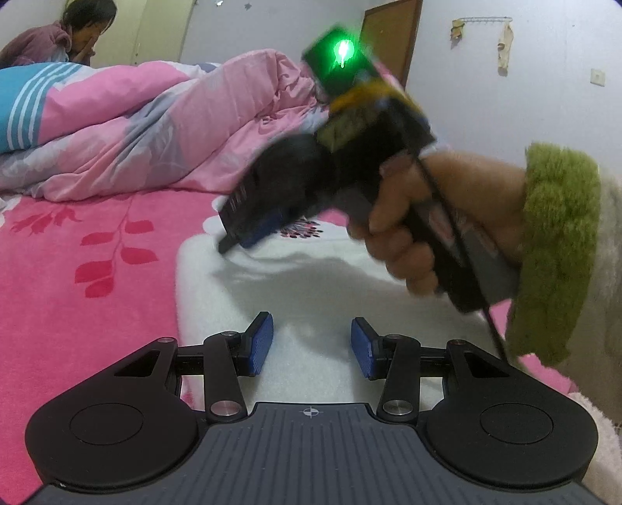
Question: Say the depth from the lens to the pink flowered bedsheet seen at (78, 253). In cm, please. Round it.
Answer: Approximately 26 centimetres.

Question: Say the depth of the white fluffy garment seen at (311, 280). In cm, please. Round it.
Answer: Approximately 20 centimetres.

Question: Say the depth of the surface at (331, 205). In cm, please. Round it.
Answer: Approximately 19 centimetres.

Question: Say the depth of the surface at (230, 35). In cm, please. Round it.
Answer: Approximately 189 centimetres.

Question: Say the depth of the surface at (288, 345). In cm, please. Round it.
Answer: Approximately 14 centimetres.

